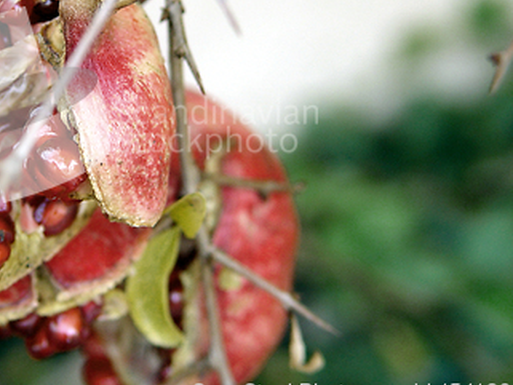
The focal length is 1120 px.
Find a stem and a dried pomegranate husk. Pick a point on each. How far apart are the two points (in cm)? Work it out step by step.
Stem: at (270, 289), depth ≈ 25.8 cm
Dried pomegranate husk: at (104, 77), depth ≈ 22.3 cm
Offset across the image ≈ 6.1 cm
Depth offset = 25.8 − 22.3 = 3.5 cm
Straight-line distance = √(offset across the image² + depth offset²) = √(6.1² + 3.5²) = 7.0 cm
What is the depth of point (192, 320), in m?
0.298
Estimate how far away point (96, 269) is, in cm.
27.5
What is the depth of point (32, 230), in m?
0.256
